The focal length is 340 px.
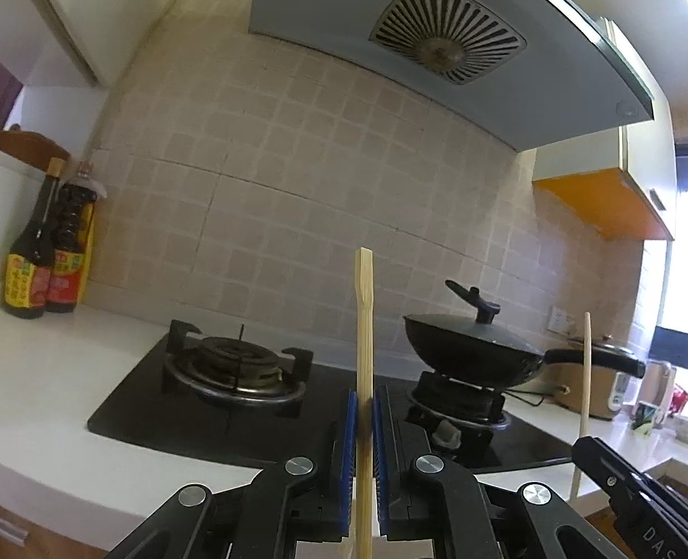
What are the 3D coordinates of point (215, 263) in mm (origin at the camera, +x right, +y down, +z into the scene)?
(-288, -41, 730)

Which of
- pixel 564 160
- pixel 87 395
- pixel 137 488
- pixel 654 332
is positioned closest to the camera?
pixel 137 488

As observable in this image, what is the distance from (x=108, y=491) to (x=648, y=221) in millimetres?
1422

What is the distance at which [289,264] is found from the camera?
78.2cm

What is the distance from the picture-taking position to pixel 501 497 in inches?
2.51

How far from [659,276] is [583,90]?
1009 mm

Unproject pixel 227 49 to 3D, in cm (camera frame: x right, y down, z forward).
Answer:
(-30.3, -59.3, 69.7)

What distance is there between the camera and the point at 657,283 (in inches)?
39.78

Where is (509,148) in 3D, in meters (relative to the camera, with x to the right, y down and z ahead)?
(0.519, -0.434, 0.959)

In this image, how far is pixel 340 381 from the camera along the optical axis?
0.624 meters

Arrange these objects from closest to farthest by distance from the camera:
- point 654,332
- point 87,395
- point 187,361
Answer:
point 87,395, point 187,361, point 654,332

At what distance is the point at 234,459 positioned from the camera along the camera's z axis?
26.8cm

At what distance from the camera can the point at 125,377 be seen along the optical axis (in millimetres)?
347

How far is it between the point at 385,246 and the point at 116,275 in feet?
2.140

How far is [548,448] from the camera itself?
1.499 feet

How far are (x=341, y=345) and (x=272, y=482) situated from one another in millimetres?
760

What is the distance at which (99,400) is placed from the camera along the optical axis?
27.8cm

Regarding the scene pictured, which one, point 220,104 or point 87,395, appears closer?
point 87,395

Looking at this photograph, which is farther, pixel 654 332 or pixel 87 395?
pixel 654 332

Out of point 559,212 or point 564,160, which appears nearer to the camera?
point 564,160

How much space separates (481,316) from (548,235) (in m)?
0.633

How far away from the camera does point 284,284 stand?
78.1 cm

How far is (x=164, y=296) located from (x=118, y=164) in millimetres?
338
